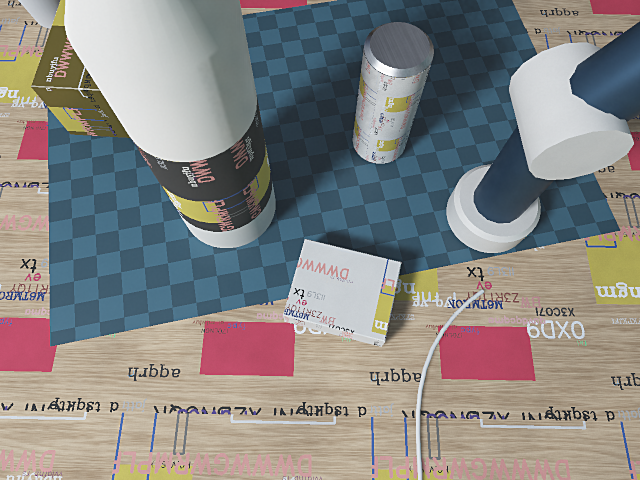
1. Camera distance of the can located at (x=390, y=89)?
14.6 in
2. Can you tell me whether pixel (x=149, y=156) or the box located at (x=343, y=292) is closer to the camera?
pixel (x=149, y=156)
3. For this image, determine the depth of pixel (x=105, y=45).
8.8 in
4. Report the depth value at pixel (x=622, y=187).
18.6 in
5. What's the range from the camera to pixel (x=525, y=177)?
13.7 in
